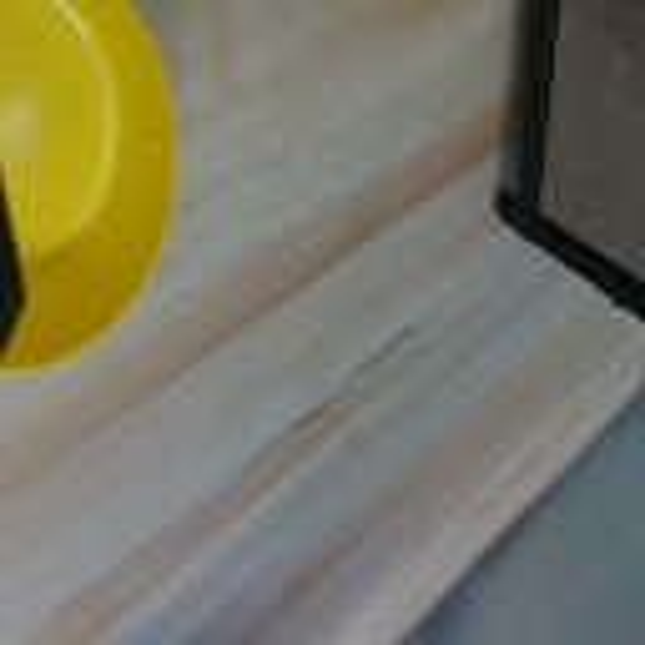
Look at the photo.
3D distance between the yellow bowl at (62,178) and the spot at pixel (481,98) - 28.6 cm
the yellow bowl at (62,178)/the spot at pixel (249,597) closer to camera - the yellow bowl at (62,178)
spatial distance the spot at pixel (370,587) to the spot at pixel (254,561) - 16.1 cm
camera-to-spot at pixel (370,587) distance - 58.6 cm
the spot at pixel (93,294) distance from lens - 29.1 cm
